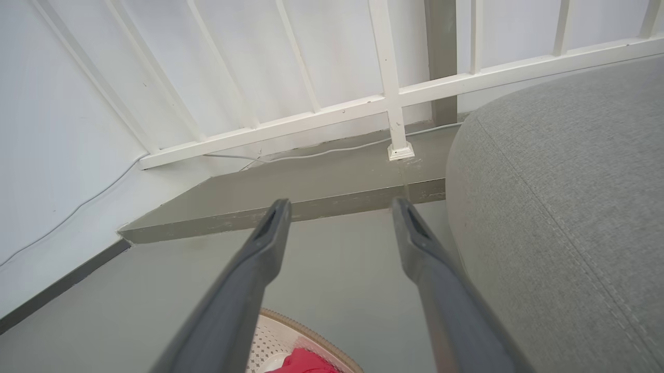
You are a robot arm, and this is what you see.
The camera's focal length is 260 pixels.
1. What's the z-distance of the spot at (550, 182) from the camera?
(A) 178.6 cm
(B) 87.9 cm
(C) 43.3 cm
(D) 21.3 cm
(D)
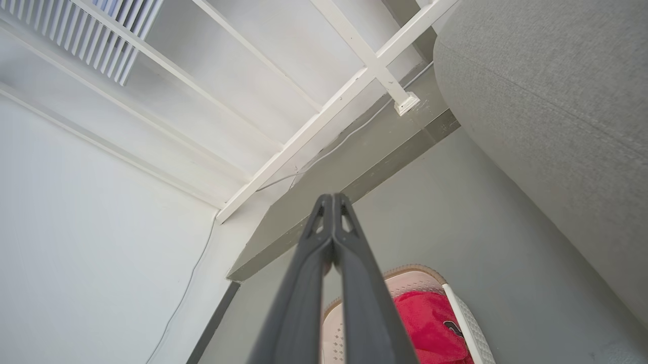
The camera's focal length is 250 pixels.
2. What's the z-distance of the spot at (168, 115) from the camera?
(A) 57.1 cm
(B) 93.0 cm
(B)
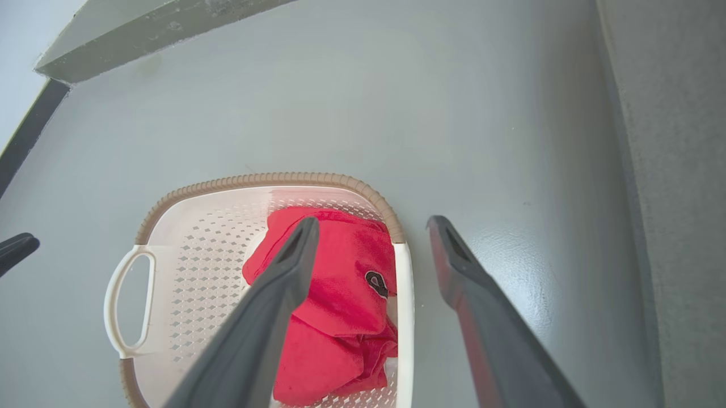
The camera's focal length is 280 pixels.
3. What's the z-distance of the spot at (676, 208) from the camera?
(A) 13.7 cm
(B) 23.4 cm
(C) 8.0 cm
(A)
